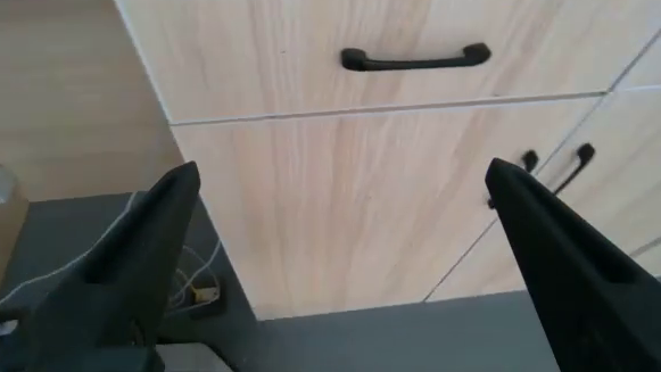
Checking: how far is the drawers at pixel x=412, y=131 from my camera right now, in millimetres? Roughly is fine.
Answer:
About 438 millimetres.
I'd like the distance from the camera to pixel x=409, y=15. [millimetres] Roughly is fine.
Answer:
About 294 millimetres.
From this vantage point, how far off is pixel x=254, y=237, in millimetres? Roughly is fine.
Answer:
About 631 millimetres.
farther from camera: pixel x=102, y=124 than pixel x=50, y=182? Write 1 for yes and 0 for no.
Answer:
0
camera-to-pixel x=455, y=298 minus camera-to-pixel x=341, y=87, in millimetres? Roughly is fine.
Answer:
About 771 millimetres.
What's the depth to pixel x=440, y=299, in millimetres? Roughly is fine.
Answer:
About 1120 millimetres.
